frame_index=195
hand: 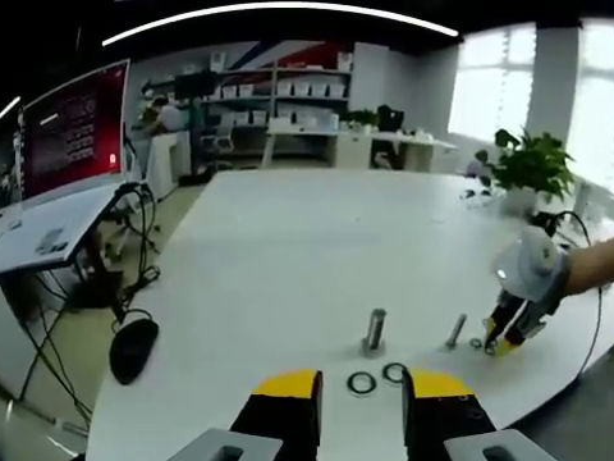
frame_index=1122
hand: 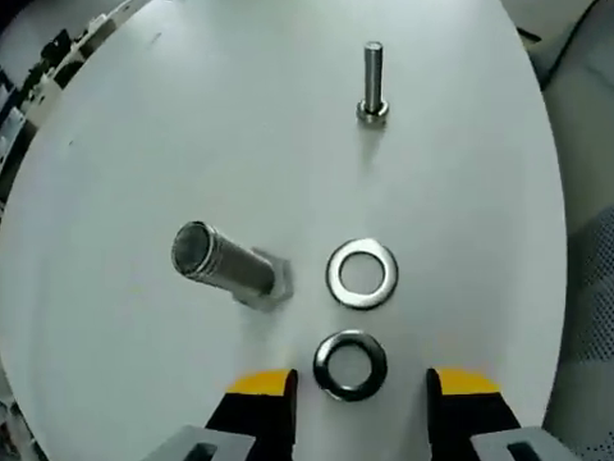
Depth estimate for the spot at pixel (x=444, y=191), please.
roughly 0.14 m
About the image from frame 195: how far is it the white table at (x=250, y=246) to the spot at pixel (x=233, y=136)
roughly 4.98 m
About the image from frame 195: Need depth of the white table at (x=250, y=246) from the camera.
roughly 0.59 m
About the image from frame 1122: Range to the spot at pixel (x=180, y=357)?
roughly 0.14 m
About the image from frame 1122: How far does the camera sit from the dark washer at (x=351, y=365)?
roughly 0.12 m
